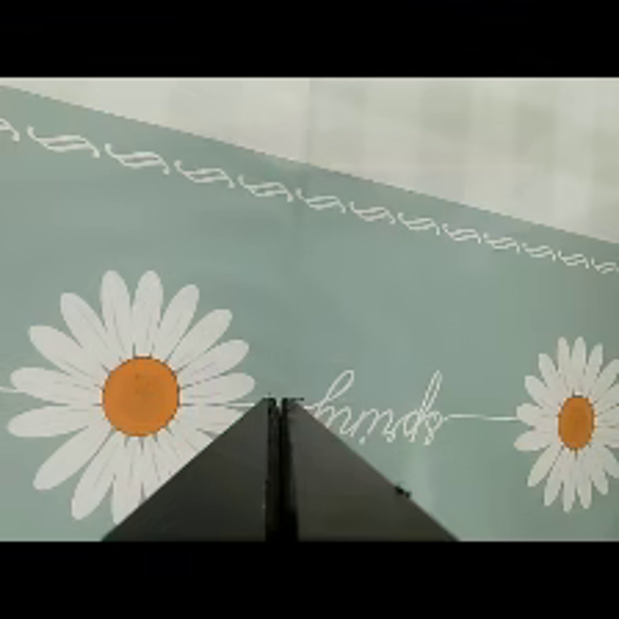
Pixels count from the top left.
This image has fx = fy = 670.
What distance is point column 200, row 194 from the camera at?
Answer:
0.335 meters.
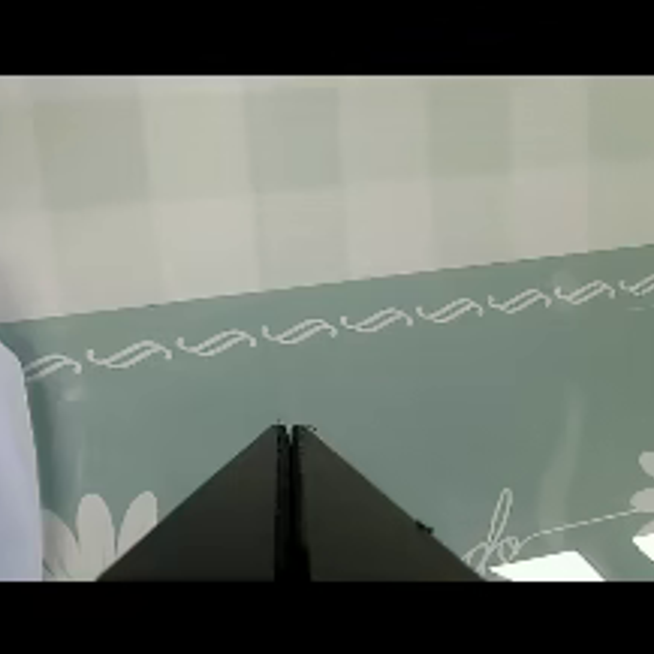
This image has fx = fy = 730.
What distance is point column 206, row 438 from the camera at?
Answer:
0.296 meters.
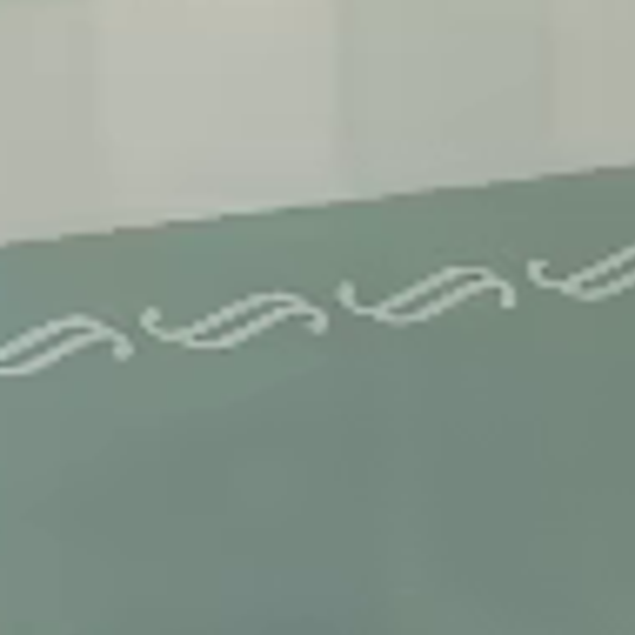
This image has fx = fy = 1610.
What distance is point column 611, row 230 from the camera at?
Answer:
0.298 meters.
